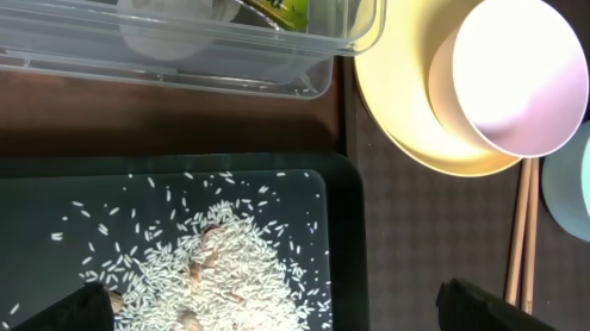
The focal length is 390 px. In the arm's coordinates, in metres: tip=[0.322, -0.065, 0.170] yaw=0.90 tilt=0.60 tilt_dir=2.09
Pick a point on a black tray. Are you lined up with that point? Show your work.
Black tray: at (5, 182)
Spot straight below the gripper: (207, 237)
Offset right in the picture ≈ -0.125 m
Offset up in the picture ≈ 0.035 m
Picture right, in the arm's axes = (cos(yaw), sin(yaw)) = (cos(0.90), sin(0.90)) = (0.622, 0.783)
Picture up, in the arm's axes = (-sin(yaw), cos(yaw)) = (-0.783, 0.622)
Move = offset right × picture right + offset up × picture up = -0.125 × (0.622, 0.783) + 0.035 × (-0.783, 0.622) = (-0.105, -0.076) m
Goal = tip + move = (0.322, -0.065) + (-0.105, -0.076) = (0.217, -0.141) m
Distance to move = √((-0.105)² + (-0.076)²) = 0.130 m
Lined up (within 0.02 m)? 0.130 ≥ 0.02, so no
